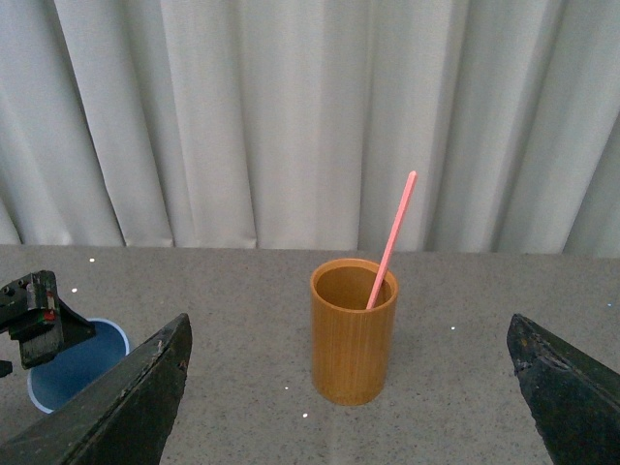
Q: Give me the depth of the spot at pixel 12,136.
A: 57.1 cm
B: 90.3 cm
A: A
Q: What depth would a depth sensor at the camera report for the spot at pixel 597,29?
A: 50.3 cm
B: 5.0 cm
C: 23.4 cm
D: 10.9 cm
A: A
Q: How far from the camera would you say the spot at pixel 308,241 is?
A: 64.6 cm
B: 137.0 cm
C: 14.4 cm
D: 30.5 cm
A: A
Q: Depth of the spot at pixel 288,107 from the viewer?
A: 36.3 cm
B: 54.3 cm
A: B
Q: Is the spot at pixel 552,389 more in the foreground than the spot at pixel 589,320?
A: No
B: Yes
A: B
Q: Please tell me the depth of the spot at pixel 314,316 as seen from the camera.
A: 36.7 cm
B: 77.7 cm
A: A
